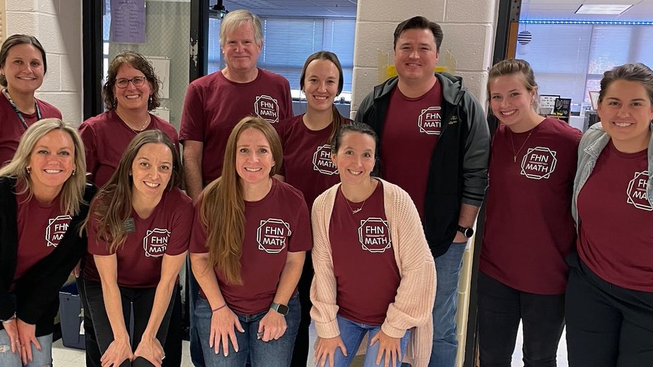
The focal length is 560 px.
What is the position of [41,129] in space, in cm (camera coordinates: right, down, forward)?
(-102, -19, 199)

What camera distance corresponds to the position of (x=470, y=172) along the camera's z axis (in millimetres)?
2191

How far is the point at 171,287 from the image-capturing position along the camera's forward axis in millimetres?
2127

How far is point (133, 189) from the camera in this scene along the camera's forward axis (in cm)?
209

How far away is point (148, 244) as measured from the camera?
2.09 metres

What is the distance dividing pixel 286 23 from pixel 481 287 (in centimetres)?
1108

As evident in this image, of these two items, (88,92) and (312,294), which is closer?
(312,294)

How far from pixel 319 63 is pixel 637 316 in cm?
144

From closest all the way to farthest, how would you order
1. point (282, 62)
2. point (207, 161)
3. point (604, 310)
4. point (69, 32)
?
point (604, 310)
point (207, 161)
point (69, 32)
point (282, 62)

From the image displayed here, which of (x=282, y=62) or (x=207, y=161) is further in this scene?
(x=282, y=62)

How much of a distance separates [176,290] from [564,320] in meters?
1.53

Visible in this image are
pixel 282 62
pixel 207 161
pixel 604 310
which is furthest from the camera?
pixel 282 62

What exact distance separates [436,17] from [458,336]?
1473 mm

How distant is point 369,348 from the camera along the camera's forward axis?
6.68 ft

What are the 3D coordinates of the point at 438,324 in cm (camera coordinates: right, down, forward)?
(45, 57, 227)

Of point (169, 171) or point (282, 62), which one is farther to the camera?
point (282, 62)

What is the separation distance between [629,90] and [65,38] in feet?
9.29

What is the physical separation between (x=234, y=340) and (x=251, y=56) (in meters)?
1.18

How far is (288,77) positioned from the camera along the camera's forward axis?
41.7 feet

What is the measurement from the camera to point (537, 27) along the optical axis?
1150 cm

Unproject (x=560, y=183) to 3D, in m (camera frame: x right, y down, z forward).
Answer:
(0.85, 0.00, 2.03)

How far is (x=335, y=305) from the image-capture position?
2.06 metres

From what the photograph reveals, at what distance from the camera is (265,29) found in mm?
12194
